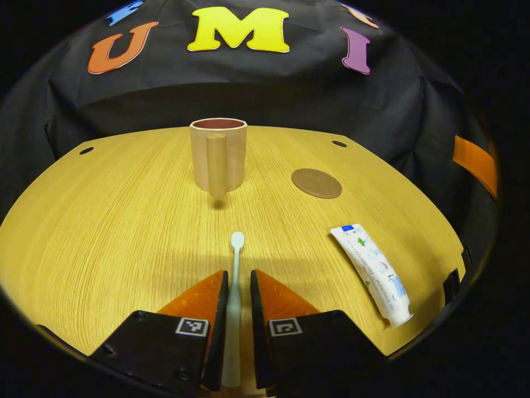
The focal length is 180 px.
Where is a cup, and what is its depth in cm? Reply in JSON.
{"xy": [217, 133], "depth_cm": 17.5}
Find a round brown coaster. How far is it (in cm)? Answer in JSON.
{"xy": [313, 180], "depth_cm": 27.9}
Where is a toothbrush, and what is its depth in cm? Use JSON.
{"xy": [234, 299], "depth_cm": 11.4}
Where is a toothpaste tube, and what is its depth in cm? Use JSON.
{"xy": [379, 277], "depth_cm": 12.0}
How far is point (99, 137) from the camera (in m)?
0.47
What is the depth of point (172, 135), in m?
0.45
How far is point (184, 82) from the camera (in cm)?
39.7
